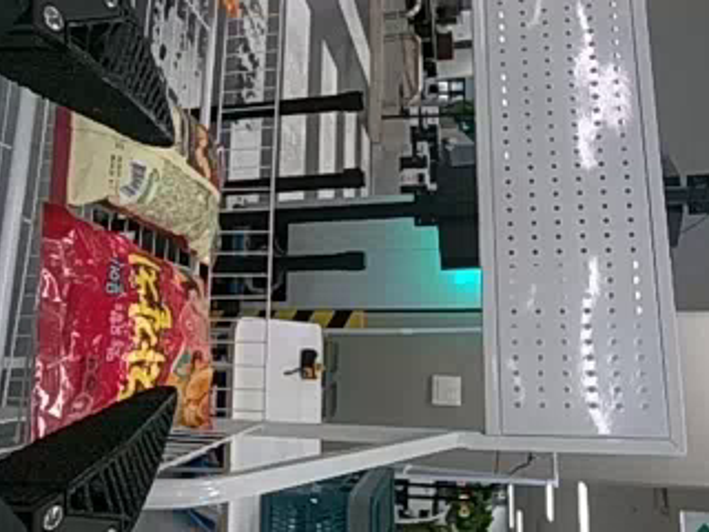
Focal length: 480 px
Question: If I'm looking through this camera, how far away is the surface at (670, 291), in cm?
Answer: 48.0cm

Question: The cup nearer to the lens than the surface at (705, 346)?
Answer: no cup in this image

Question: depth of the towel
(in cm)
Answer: no towel visible

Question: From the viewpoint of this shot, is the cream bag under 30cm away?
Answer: no

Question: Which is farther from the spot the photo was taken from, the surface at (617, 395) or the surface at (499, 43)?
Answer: the surface at (499, 43)

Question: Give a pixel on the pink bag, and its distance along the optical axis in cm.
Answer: (100, 322), 36.5cm

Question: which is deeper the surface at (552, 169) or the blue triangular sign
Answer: not in frame

